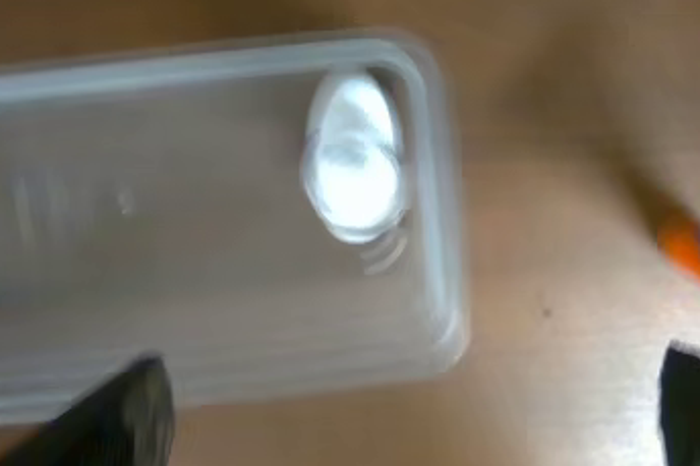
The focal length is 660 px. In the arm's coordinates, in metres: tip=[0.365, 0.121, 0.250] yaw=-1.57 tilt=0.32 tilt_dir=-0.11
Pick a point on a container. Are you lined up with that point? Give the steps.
Container: pixel (23, 224)
Where the gripper would land: (377, 200)
Gap right in the image ≈ -0.187 m
Gap up in the image ≈ -0.036 m
Image right, in the arm's axes = (cos(yaw), sin(yaw)) = (cos(-1.57), sin(-1.57)) = (0.001, -1.000)
Image up, in the arm's axes = (-sin(yaw), cos(yaw)) = (1.000, 0.001)
Move = gap right × image right + gap up × image up = -0.187 × (0.001, -1.000) + (-0.036) × (1.000, 0.001) = (-0.036, 0.187) m
New position = tip + move = (0.365, 0.121) + (-0.036, 0.187) = (0.329, 0.308) m
Distance to move = √((-0.036)² + 0.187²) = 0.190 m
Lined up (within 0.02 m)? 0.190 ≥ 0.02, so no
